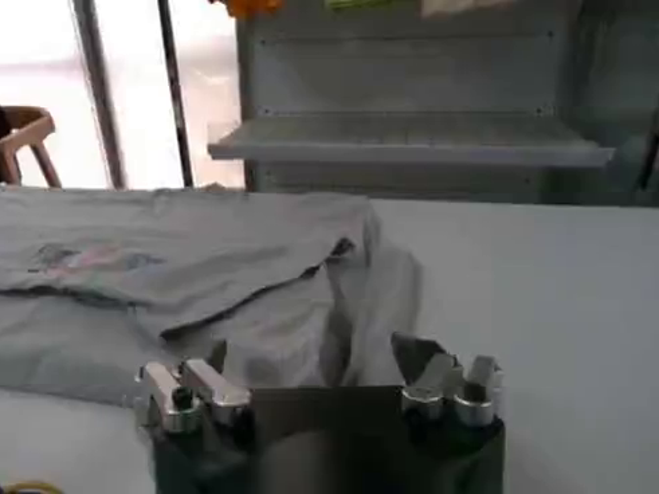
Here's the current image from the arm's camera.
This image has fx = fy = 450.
What is the distance between the camera and the spot at pixel (573, 227)? I need it in mm. Reply in plain English.

The image puts the spot at pixel (573, 227) at a depth of 435 millimeters.

Give me the range from the camera to the bunched sleeve fabric at (325, 316). I need it in mm. Reply in plain English.

The scene depth at the bunched sleeve fabric at (325, 316) is 296 millimeters.

Please give distance of the spot at pixel (573, 227) from the bunched sleeve fabric at (325, 316). I need it in mm. Reply in plain English.

Straight-line distance, the spot at pixel (573, 227) to the bunched sleeve fabric at (325, 316): 280 millimeters.

Is the spot at pixel (321, 97) located more distant from the camera compared to the spot at pixel (508, 474)? (yes/no)

Yes

The spot at pixel (508, 474) from the spot at pixel (321, 97), distance? I need it in mm. Reply in plain English.

The 3D distance between the spot at pixel (508, 474) and the spot at pixel (321, 97) comes to 1285 millimeters.

What is the distance between the camera and the spot at pixel (286, 153)? I need it in mm. Reply in plain English.

The spot at pixel (286, 153) sits 1045 millimeters from the camera.

